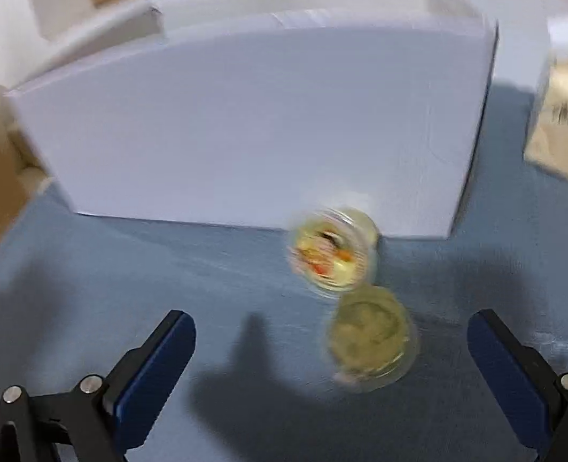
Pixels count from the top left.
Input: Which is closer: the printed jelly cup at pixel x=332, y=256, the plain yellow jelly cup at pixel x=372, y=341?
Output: the plain yellow jelly cup
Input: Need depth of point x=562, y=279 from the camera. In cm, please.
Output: 13.5 cm
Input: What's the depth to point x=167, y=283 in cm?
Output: 18.4 cm
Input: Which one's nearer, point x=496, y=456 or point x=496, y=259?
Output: point x=496, y=456
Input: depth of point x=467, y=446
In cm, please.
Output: 10.1 cm
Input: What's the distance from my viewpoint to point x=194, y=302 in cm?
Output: 17.3 cm
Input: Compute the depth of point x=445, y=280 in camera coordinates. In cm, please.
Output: 15.4 cm
